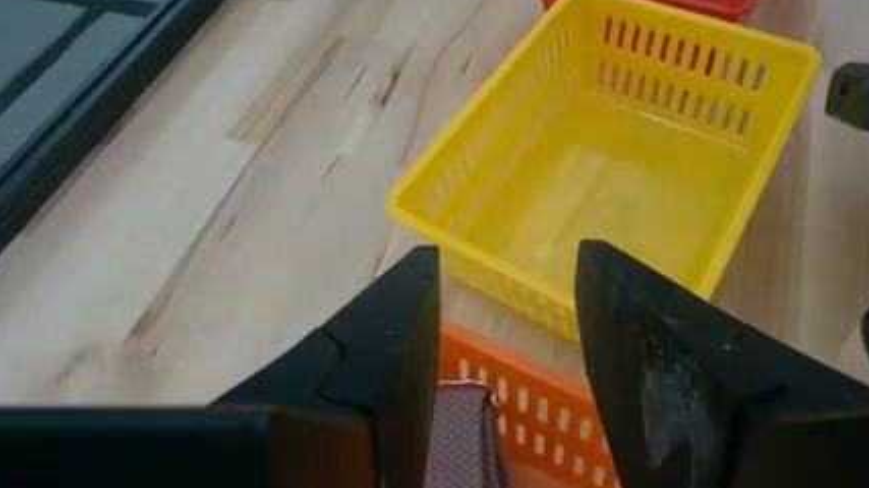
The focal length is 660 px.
Q1. Give the straight-line distance between the yellow basket @ (619, 133) and the tool tip.
(A) 449 millimeters
(B) 908 millimeters
(C) 222 millimeters
A1. (C) 222 millimeters

Q2. What translation, sideways and vertical only, points the jaws at the orange basket @ (552, 430)?
(A) left by 20 millimeters, up by 95 millimeters
(B) right by 20 millimeters, down by 95 millimeters
(C) left by 20 millimeters, down by 95 millimeters
(D) right by 20 millimeters, up by 95 millimeters
A2. (B) right by 20 millimeters, down by 95 millimeters

Q3. What's the forward offset of the orange basket @ (552, 430) from the fingertips along the tool axis?
(A) 99 millimeters
(B) 69 millimeters
A3. (B) 69 millimeters

